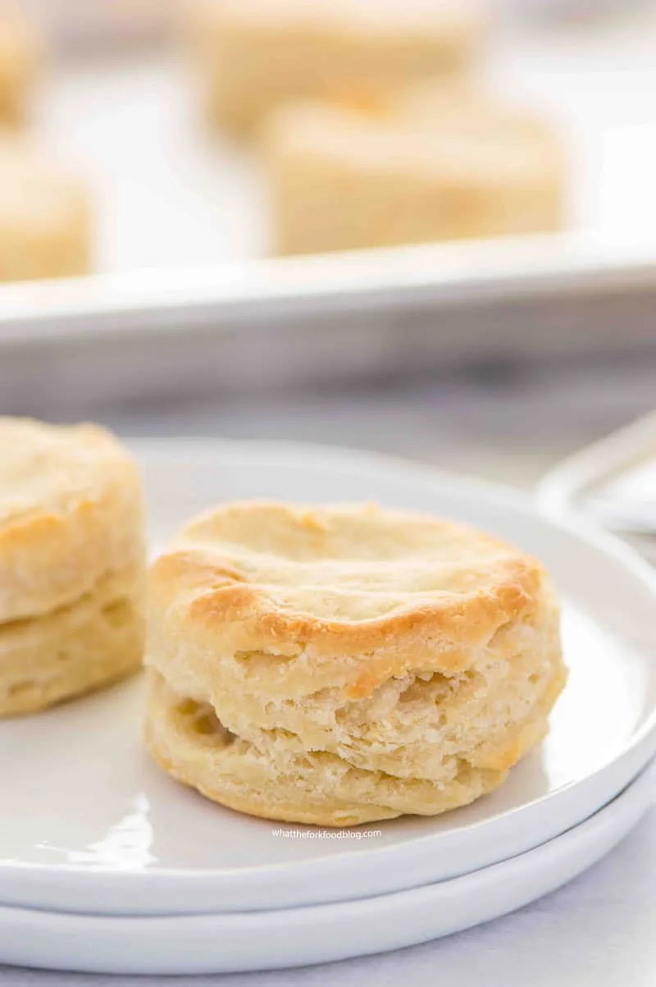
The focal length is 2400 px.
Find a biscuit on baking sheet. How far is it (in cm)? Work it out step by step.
Position in the image: (348, 661)
Edge pixels: (149, 655), (563, 667)
Size in pixels = √((563 − 149)² + (667 − 655)²) = 414 px
Real size ≈ 5.7 cm
Depth = focal length × real size ÷ size in pixels = 2400 × 5.7 ÷ 414 = 33.0 cm
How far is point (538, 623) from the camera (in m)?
0.34
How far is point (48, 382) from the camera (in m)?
0.51
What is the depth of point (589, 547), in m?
0.40
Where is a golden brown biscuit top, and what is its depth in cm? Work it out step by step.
Position in the image: (338, 582)
Edge pixels: (151, 578), (539, 584)
Size in pixels = √((539 − 151)² + (584 − 578)²) = 388 px
Real size ≈ 5.5 cm
Depth = focal length × real size ÷ size in pixels = 2400 × 5.5 ÷ 388 = 34.0 cm
